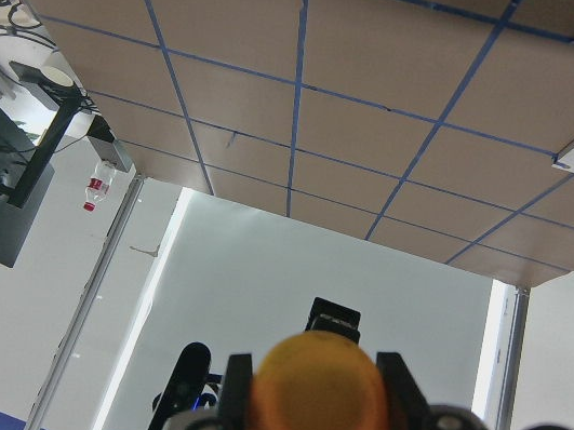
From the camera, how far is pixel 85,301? 140 centimeters.
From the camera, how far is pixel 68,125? 132 centimeters.
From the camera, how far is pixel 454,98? 75 centimeters.
